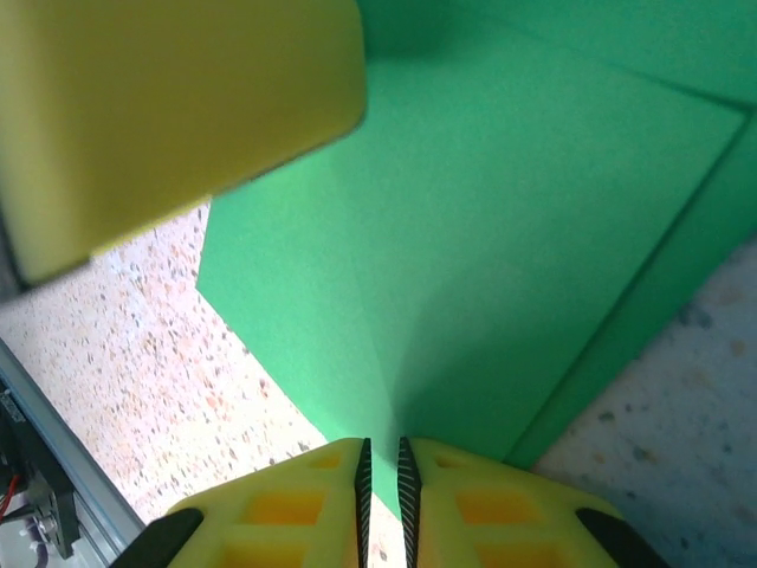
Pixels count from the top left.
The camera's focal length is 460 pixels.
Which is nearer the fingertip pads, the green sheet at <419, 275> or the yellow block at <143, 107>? The green sheet
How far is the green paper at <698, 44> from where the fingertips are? 82 millimeters
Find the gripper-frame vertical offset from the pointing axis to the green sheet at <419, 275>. Up 38 millimeters
